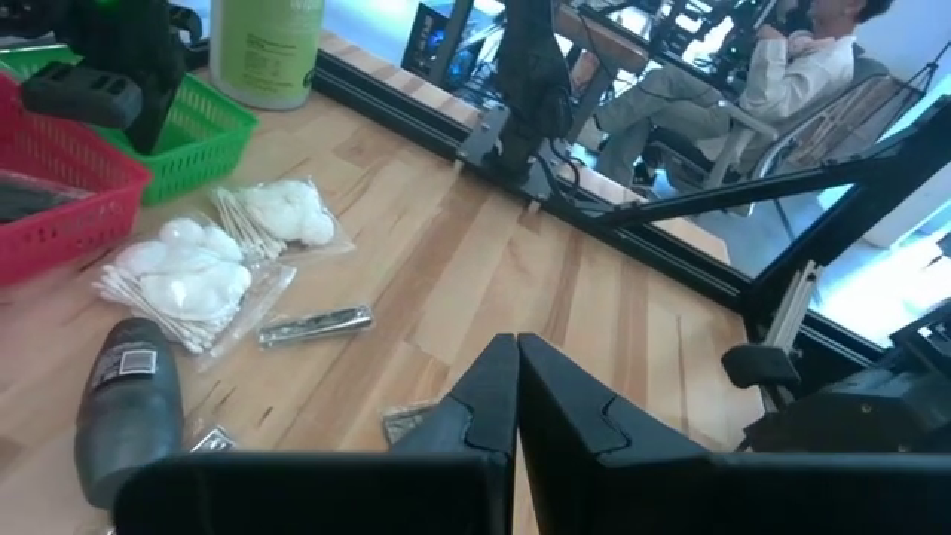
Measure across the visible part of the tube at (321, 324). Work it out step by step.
Physical size ≈ 8.2 cm
Edge pixels: (259, 338), (371, 314)
Size in the image = √((371 - 259)² + (338 - 314)²) = 115 px
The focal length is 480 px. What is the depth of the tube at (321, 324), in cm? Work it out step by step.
Depth = focal length · physical size / size in the image = 480 · 8.2 / 115 = 34.2 cm
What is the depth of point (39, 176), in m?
0.353
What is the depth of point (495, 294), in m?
0.462
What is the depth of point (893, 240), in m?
3.668
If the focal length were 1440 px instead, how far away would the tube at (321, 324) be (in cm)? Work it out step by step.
Depth = focal length · physical size / size in the image = 1440 · 8.2 / 115 = 102.7 cm
